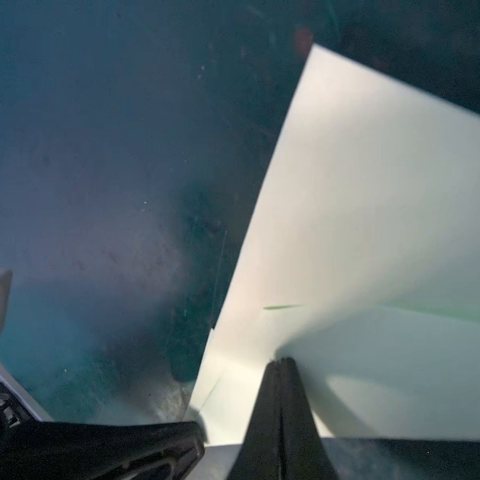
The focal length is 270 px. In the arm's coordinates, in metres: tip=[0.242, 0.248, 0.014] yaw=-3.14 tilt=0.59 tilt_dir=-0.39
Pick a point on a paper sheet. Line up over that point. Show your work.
Paper sheet: at (447, 267)
Going straight down, the gripper lands at: (278, 367)
Error right in the image: about 0.046 m
Error up in the image: about 0.047 m
Image right, in the arm's axes = (cos(yaw), sin(yaw)) = (cos(-3.14), sin(-3.14)) = (-1.000, -0.002)
Image up, in the arm's axes = (-sin(yaw), cos(yaw)) = (0.002, -1.000)
Move = error right * image right + error up * image up = 0.046 * (-1.000, -0.002) + 0.047 * (0.002, -1.000) = (-0.046, -0.047) m
Target = tip + move = (0.242, 0.248) + (-0.046, -0.047) = (0.196, 0.201) m
Length of the move = sqrt((-0.046)^2 + (-0.047)^2) = 0.066 m
Lined up to begin with (within 0.02 m)? 0.066 >= 0.02, so no
